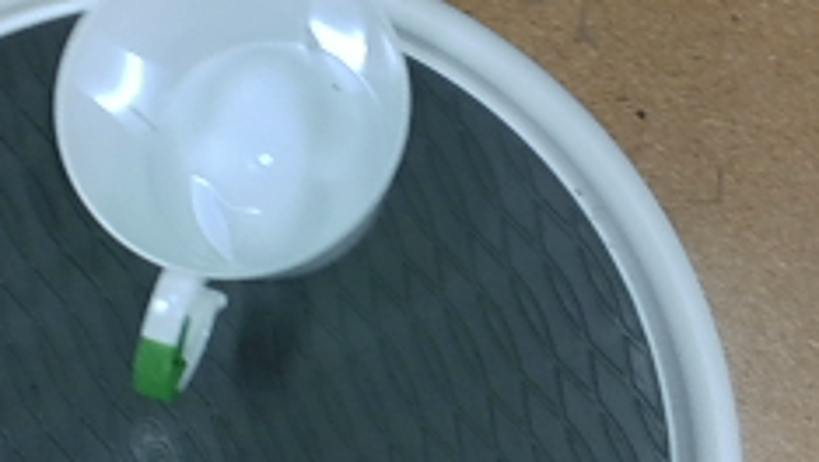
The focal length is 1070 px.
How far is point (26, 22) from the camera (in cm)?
30.5
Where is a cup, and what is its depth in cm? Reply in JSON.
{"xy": [232, 85], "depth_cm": 27.2}
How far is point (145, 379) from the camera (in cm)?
22.9
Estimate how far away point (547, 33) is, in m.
0.48
